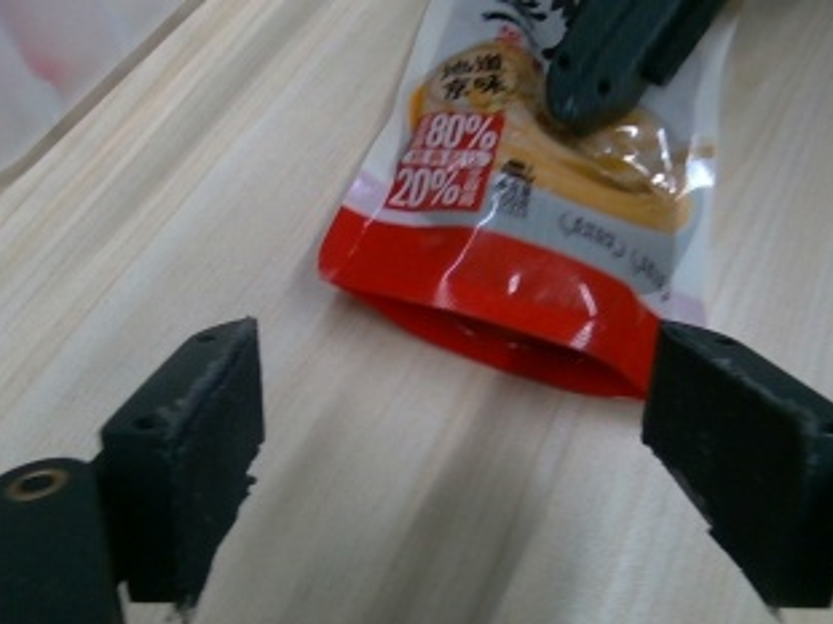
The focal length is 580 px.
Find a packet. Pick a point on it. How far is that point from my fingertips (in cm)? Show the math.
Where the fingertips would meet: at (454, 360), depth ≈ 11.4 cm
Packet: at (515, 234), depth ≈ 12.5 cm
Forward = object depth - fingertip depth = 12.5 - 11.4 = 1.1 cm
Right of the fingertips ≈ 1.4 cm
Down from the fingertips ≈ -2.6 cm
Distance = √(forward² + right² + down²) = √(1.1² + 1.4² + (-2.6)²) = 3.2 cm
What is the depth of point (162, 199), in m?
0.145
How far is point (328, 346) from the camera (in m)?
0.135
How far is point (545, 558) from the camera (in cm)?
12.2
